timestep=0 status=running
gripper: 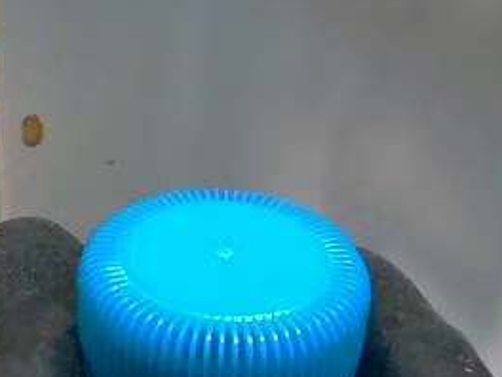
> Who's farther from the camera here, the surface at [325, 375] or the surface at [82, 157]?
the surface at [82, 157]
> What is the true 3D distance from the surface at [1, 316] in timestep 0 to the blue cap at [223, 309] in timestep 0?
20 mm
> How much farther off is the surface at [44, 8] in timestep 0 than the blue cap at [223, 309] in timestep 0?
227 mm
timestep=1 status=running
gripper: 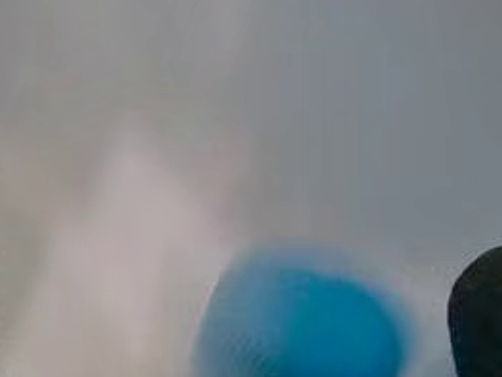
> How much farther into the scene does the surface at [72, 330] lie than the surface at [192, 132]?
41 mm
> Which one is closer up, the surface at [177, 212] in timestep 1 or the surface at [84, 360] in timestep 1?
the surface at [177, 212] in timestep 1
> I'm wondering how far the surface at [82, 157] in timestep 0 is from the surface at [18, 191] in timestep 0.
35 mm
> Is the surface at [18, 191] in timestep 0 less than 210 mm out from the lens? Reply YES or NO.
NO
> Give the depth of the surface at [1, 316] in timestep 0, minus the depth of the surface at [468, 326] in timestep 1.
-32 mm
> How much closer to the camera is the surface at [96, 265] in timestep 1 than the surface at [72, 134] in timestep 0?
105 mm
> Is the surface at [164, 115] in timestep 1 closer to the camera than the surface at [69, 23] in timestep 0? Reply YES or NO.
YES
